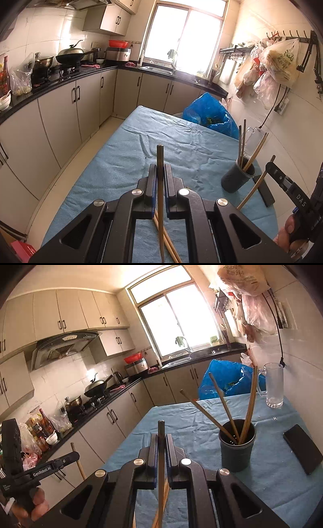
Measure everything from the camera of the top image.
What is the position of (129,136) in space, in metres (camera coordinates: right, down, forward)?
(-0.107, 0.006, 0.427)

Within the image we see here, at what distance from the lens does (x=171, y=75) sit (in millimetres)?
1397

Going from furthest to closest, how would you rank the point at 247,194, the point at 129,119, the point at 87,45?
1. the point at 87,45
2. the point at 129,119
3. the point at 247,194

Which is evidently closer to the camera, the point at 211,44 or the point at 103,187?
the point at 103,187

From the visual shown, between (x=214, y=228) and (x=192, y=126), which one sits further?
(x=192, y=126)

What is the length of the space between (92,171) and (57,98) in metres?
0.74

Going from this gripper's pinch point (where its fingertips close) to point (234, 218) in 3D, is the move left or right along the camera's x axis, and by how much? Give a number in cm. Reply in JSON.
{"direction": "right", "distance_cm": 4.6}

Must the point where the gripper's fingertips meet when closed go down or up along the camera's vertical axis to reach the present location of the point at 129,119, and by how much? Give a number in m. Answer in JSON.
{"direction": "up", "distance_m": 0.103}

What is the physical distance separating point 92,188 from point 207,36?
228.3 cm

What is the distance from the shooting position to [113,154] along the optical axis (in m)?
0.34

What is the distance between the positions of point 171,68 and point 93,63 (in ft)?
3.83

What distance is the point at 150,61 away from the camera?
182.1 cm

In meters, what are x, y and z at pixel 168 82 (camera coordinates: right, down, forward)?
(0.096, -0.638, 1.405)

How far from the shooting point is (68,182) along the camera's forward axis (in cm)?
82.6

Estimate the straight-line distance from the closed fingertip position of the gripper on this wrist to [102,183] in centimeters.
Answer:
20.9

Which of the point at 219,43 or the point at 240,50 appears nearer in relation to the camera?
the point at 240,50

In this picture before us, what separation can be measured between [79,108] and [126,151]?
0.90 meters

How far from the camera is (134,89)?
151.3 centimetres

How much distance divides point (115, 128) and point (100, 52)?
127.8cm

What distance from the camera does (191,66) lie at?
70.39 inches

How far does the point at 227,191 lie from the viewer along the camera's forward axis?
33.1 cm

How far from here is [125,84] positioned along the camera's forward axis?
4.900ft

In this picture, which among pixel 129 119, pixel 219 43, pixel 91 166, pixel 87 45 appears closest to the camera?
pixel 91 166

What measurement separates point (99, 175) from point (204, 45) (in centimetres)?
217.9

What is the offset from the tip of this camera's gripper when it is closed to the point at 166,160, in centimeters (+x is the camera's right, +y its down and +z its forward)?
(1.9, 4.6, 25.3)

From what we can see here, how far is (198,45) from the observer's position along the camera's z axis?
5.100 ft

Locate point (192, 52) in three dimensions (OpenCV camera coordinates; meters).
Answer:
(0.521, -1.349, 1.646)
